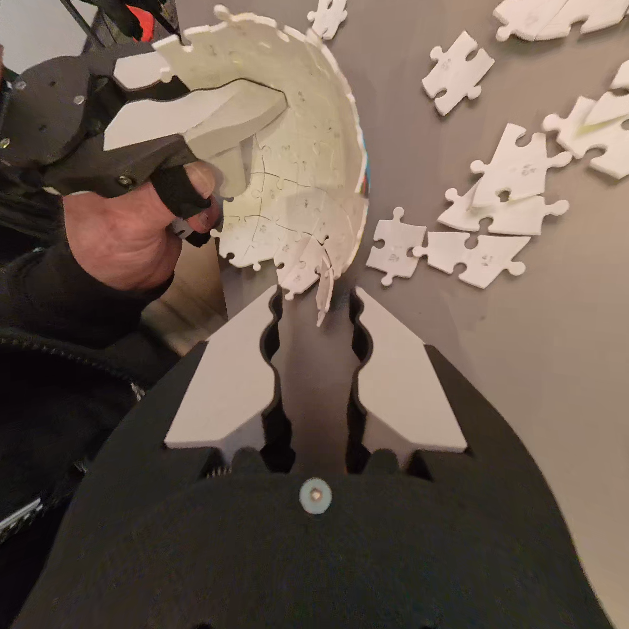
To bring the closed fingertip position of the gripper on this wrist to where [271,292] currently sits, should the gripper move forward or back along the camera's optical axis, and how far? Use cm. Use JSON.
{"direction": "back", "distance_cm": 3.0}

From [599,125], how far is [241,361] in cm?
15.9

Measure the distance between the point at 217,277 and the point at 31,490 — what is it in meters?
0.223

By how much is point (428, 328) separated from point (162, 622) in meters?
0.127

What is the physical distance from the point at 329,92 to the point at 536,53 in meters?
0.093

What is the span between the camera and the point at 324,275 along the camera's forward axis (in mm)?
158

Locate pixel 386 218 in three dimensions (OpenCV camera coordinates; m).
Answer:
(0.041, -0.054, 0.149)

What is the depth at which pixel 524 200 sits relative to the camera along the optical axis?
112 mm

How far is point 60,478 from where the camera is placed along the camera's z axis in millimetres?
134

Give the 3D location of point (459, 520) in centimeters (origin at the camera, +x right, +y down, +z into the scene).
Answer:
(2.6, 3.6, 4.7)

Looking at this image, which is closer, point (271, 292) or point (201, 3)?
point (271, 292)

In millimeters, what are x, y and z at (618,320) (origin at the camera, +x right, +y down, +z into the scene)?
(108, 2, 94)

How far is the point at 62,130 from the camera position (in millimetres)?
131

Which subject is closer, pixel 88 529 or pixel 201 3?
pixel 88 529

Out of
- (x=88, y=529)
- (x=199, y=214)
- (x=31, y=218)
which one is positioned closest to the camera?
(x=88, y=529)

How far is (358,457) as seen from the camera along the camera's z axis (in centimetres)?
14.2

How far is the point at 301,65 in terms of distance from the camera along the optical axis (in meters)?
0.116

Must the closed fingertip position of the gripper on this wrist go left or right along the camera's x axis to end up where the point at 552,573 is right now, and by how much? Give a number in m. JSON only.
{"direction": "right", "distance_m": 0.039}

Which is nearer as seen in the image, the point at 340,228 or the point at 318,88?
the point at 318,88

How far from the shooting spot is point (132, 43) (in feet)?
0.487

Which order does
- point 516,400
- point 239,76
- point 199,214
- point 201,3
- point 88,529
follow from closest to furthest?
point 88,529 → point 516,400 → point 239,76 → point 199,214 → point 201,3

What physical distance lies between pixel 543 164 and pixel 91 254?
25.5cm

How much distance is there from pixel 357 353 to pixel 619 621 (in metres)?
0.120

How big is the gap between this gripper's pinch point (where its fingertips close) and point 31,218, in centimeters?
134.5

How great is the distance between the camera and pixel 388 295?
14.4 cm

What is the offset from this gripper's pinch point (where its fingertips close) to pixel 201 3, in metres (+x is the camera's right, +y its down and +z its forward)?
(-0.144, -0.381, 0.184)

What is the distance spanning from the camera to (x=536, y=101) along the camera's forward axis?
0.115 m
